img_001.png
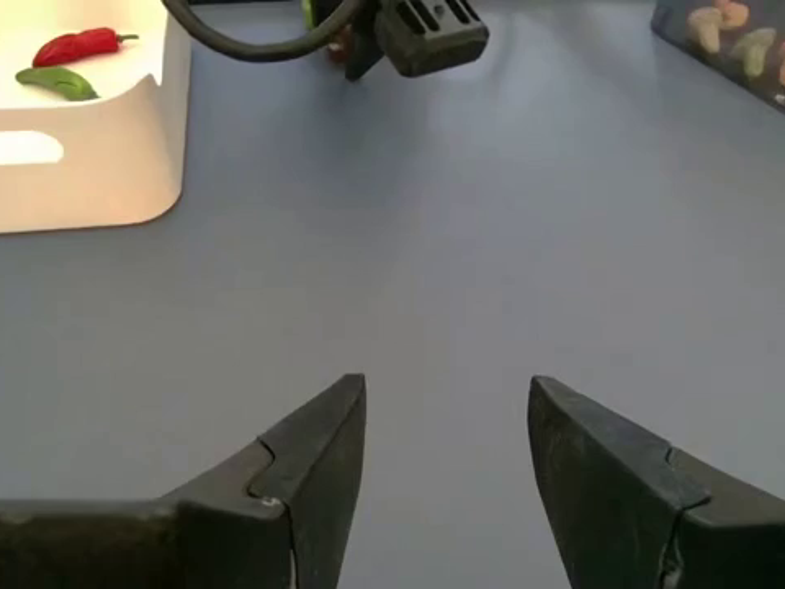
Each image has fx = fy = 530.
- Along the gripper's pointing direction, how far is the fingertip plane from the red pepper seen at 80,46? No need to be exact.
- 27 centimetres
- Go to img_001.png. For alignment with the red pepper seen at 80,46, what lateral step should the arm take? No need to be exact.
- 22 centimetres left
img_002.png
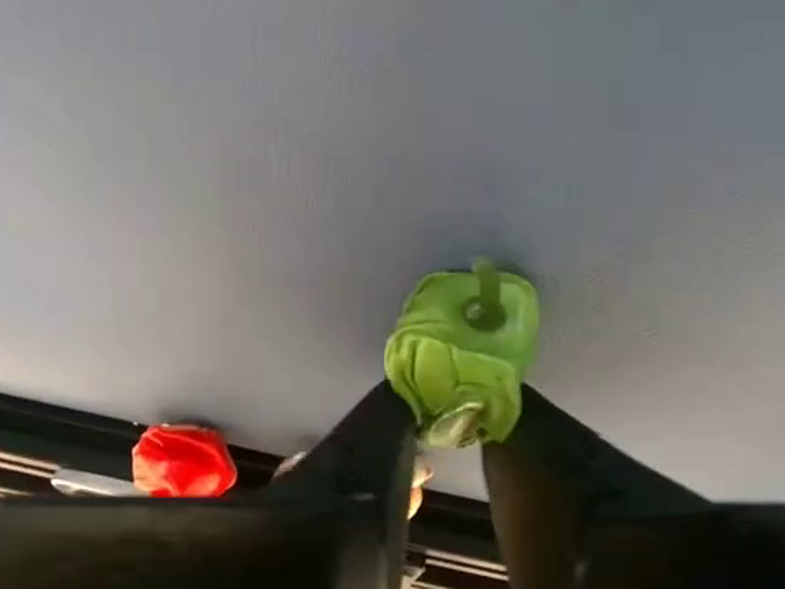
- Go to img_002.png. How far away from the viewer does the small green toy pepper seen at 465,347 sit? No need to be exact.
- 8 centimetres
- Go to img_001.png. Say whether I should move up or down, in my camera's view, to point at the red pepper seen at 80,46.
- up
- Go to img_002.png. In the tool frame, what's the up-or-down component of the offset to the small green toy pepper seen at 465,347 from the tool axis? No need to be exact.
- 2 centimetres up
